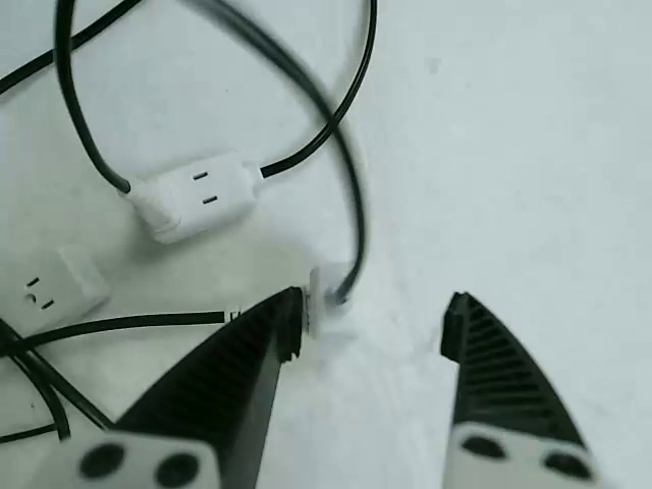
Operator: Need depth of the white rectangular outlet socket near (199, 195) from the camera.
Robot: 19.7 cm.
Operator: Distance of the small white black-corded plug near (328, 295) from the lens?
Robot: 21.2 cm.
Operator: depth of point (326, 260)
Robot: 21.5 cm.
